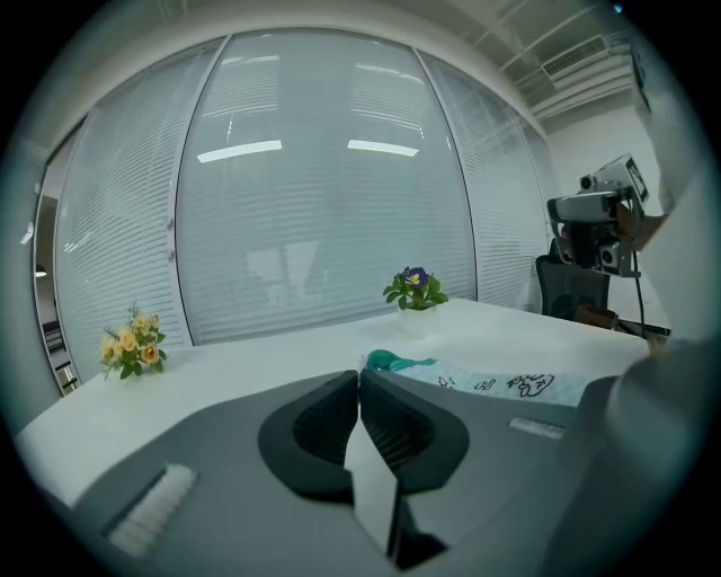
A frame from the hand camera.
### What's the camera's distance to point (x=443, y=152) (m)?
0.560 m

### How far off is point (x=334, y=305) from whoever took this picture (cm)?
51.3 cm

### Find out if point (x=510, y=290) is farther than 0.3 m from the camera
Yes

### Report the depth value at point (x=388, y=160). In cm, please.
50.5 cm

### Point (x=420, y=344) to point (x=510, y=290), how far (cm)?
81.6 cm

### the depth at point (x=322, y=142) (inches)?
17.5 in

